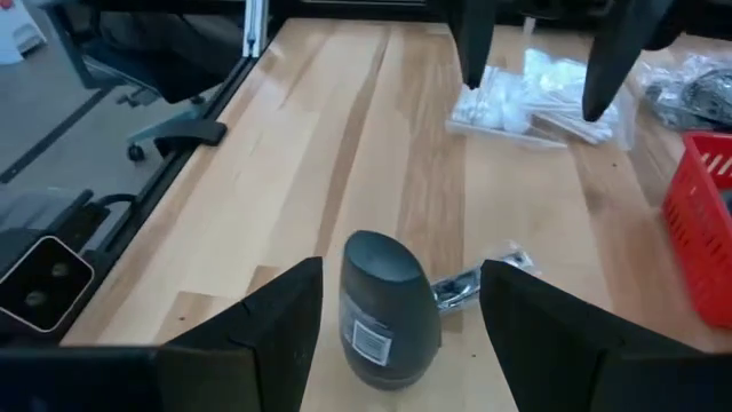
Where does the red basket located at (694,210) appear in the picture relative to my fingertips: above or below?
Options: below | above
above
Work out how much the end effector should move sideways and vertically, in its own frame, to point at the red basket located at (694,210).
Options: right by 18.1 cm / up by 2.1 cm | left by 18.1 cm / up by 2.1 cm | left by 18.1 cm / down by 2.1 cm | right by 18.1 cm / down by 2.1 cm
right by 18.1 cm / down by 2.1 cm
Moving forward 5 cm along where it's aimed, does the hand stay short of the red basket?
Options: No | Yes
Yes
